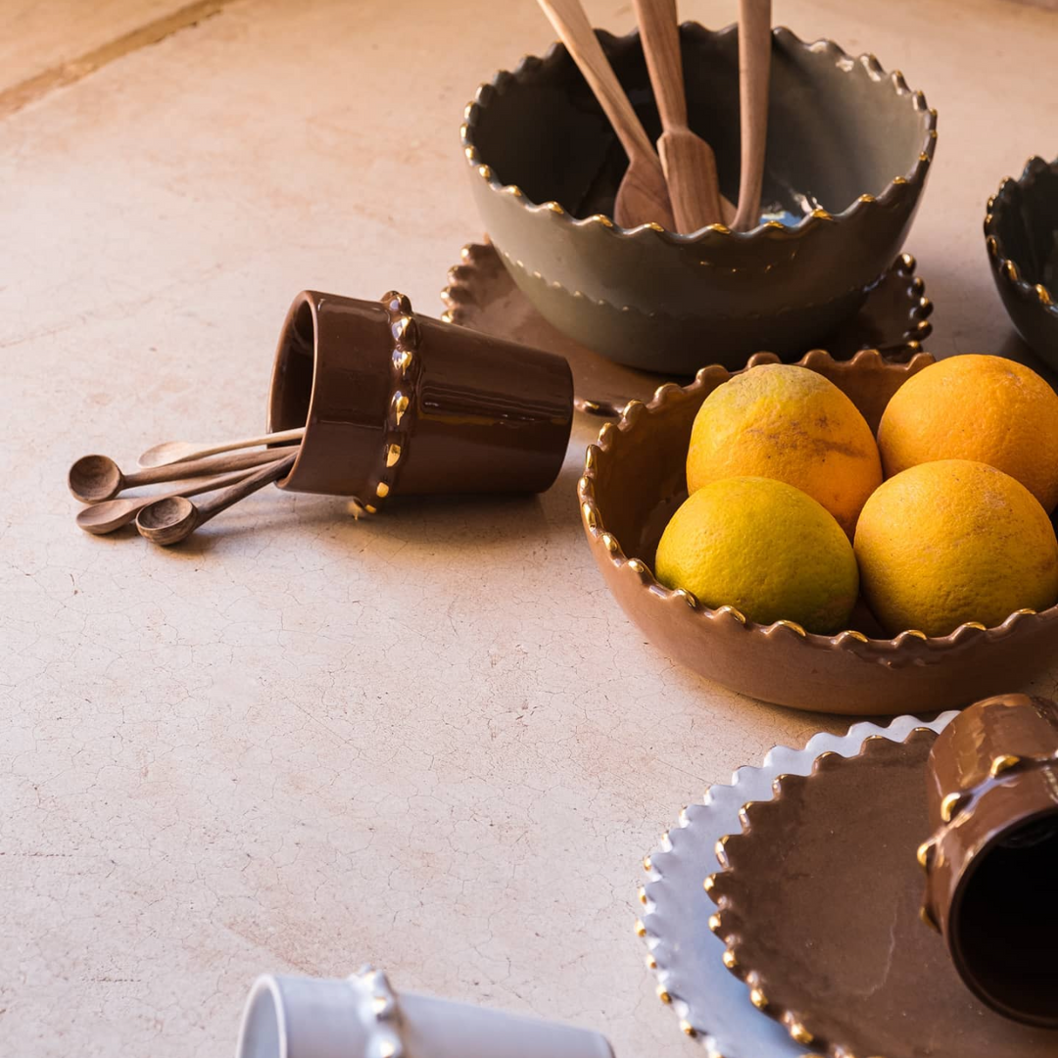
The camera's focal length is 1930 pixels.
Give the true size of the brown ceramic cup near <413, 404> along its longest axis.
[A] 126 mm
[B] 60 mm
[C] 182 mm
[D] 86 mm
A
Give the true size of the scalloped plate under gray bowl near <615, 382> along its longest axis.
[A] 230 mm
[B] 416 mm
A
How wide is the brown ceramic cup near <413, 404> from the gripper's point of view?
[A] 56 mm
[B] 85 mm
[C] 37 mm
B
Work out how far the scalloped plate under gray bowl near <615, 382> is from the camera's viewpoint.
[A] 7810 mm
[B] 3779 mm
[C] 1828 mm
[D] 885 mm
D
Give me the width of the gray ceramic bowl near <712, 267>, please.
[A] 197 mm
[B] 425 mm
A
